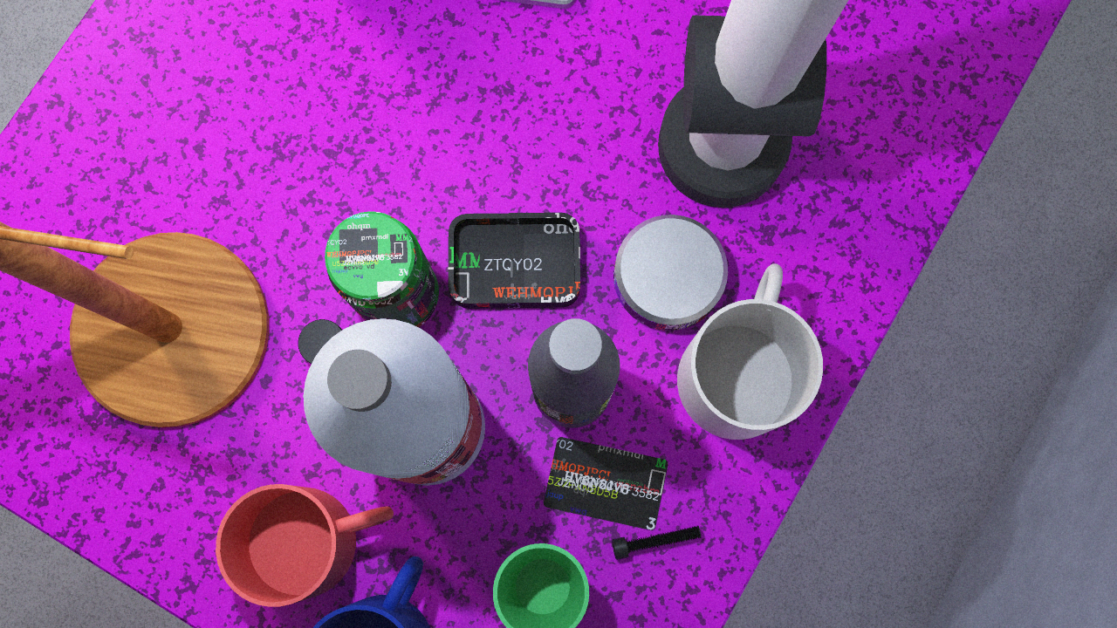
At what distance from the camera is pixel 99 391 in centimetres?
88.2

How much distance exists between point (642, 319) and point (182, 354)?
35.0 cm

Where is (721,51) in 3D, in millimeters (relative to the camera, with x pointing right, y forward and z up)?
(100, 717, 161)

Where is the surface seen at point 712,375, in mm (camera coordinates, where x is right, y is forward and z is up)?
(118, 893, -47)

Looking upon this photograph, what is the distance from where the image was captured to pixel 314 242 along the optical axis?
91.6cm

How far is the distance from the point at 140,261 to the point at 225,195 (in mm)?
82

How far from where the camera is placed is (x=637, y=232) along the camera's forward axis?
2.890 feet

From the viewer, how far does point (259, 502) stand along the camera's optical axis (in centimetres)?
85.1

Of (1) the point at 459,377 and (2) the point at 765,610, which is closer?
(1) the point at 459,377

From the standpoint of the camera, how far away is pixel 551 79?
3.081ft

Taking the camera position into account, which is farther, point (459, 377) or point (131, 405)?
point (131, 405)

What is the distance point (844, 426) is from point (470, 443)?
2.926 ft

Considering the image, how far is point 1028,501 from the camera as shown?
1.435 meters

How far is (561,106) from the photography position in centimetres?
93.5

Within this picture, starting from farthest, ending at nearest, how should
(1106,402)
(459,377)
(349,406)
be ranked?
(1106,402)
(459,377)
(349,406)

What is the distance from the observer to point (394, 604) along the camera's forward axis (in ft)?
2.560

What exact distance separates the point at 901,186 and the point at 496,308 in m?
0.334
